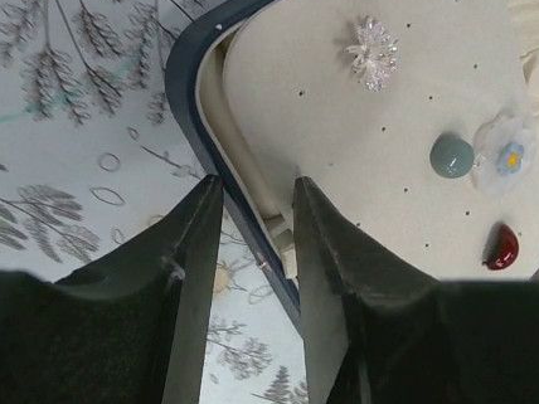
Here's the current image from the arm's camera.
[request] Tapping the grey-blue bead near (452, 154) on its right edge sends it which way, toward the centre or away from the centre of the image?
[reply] toward the centre
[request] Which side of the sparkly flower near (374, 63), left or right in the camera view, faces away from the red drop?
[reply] left
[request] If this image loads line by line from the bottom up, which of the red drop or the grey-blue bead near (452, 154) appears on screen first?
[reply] the red drop
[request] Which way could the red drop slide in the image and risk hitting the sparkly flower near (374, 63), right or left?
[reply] left
